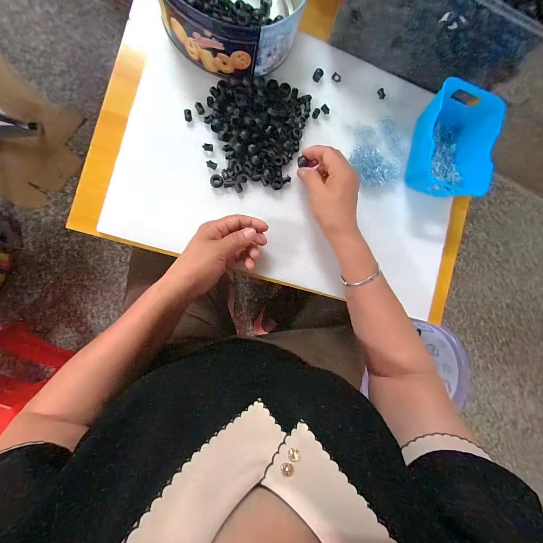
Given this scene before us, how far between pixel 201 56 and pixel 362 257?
13.73 inches

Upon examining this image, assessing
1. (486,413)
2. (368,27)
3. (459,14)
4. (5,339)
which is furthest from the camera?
(486,413)

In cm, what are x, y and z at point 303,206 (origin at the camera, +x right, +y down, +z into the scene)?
(4.8, -10.0, 38.9)

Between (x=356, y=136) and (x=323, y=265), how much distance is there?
0.212 metres

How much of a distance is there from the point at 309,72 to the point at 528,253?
46.06 inches

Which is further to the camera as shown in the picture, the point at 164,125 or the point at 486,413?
the point at 486,413

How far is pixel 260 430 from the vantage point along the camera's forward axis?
20.9 centimetres

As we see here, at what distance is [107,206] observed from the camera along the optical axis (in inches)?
13.51

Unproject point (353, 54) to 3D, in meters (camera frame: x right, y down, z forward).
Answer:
(0.129, -0.341, 0.400)

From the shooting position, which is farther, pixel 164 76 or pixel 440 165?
pixel 440 165

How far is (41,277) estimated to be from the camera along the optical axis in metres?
0.787

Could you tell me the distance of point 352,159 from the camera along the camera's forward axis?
0.395 metres

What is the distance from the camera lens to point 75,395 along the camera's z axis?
0.927 feet

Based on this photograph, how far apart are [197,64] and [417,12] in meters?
0.299

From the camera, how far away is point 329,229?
34.1 centimetres

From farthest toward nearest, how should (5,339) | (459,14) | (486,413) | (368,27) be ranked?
(486,413) > (5,339) > (368,27) > (459,14)

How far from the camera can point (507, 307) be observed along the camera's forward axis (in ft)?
3.386

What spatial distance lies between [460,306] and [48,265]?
148.0 cm

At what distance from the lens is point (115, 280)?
0.840m

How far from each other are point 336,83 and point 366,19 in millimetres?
80

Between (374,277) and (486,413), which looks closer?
(374,277)

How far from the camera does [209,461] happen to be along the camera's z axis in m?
0.180

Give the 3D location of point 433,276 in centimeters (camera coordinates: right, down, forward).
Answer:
(27.0, 0.8, 42.6)
